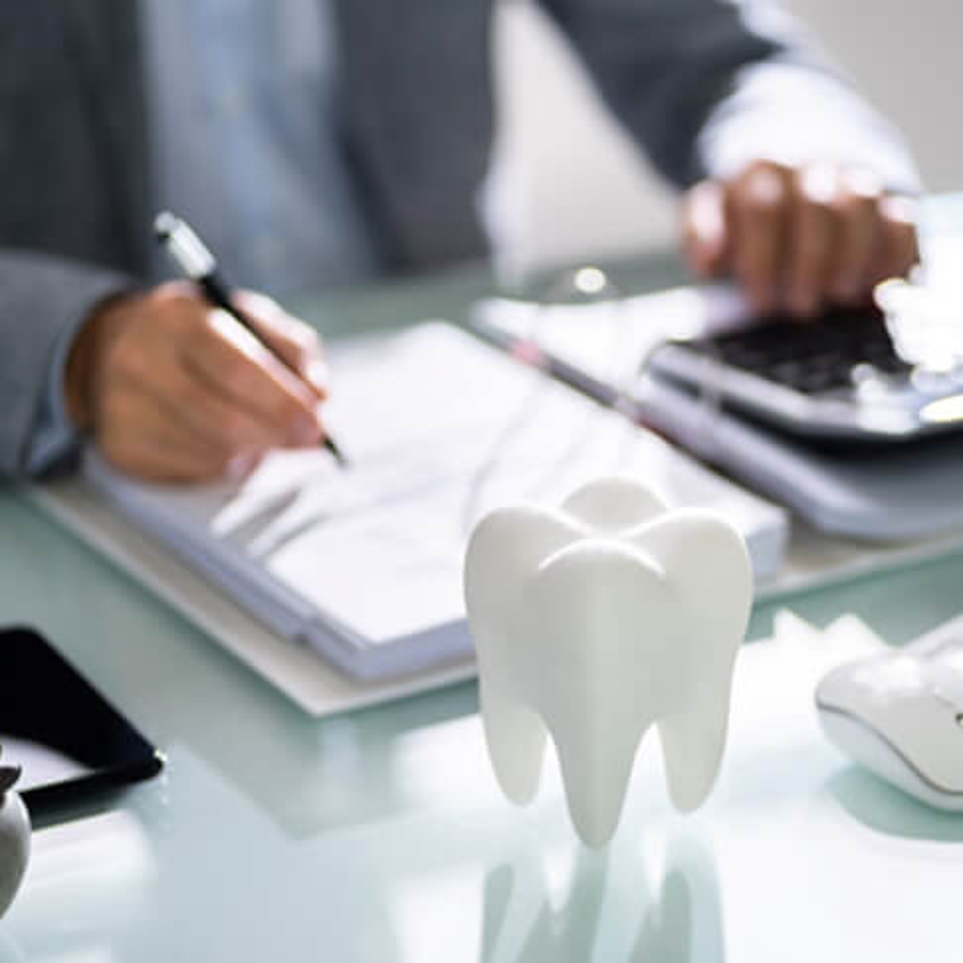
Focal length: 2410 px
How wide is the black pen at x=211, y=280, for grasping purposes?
0.9 centimetres
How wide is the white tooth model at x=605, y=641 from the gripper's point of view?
7.9 centimetres
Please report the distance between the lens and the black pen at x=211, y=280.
97.6 centimetres
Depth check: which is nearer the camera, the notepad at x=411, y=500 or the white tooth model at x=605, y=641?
the white tooth model
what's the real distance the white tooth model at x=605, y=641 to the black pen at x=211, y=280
32.8 centimetres
